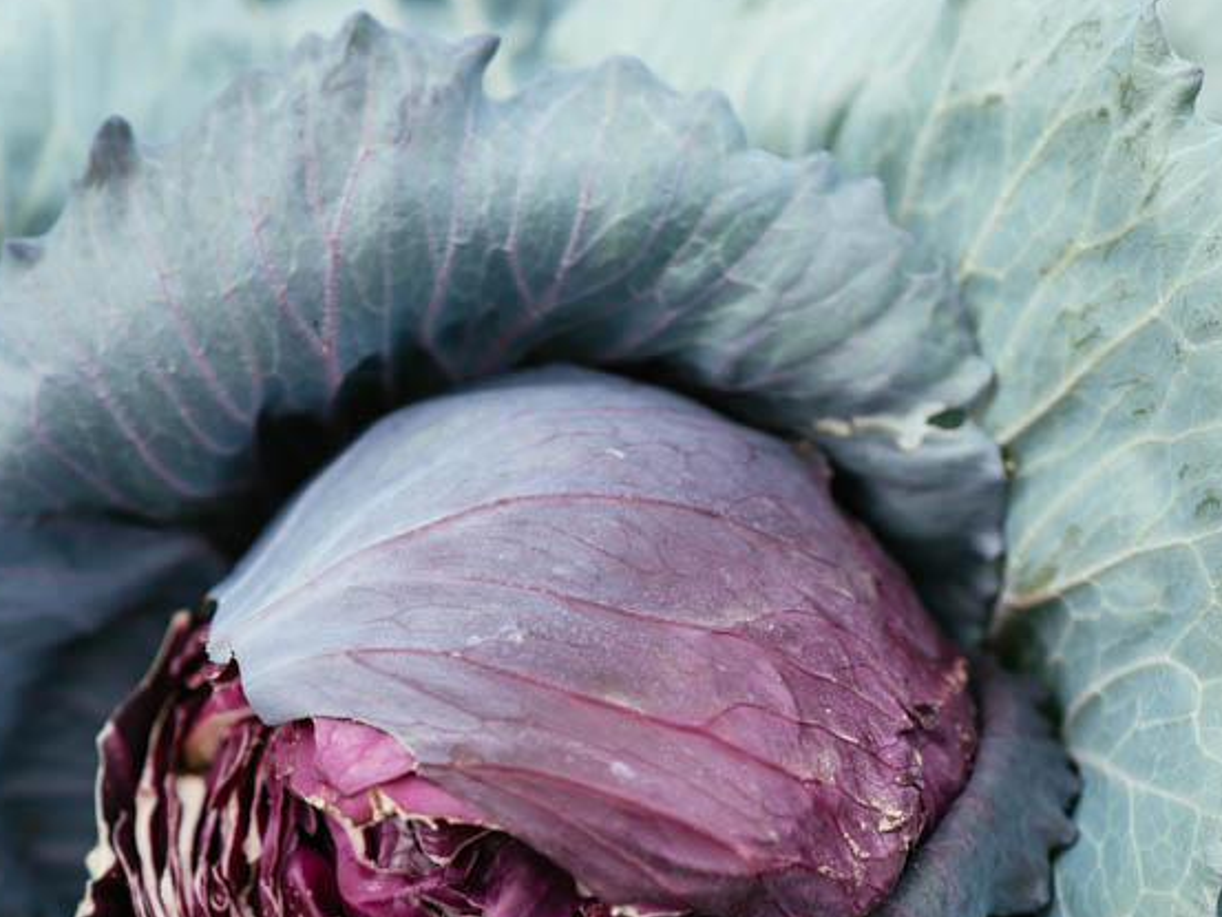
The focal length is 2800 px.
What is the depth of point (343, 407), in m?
0.56
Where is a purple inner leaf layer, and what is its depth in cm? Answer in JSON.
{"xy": [622, 646], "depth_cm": 48.7}
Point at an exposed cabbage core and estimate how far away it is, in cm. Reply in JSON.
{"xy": [458, 909], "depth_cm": 48.9}
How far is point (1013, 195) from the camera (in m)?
0.54
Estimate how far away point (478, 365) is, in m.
0.55
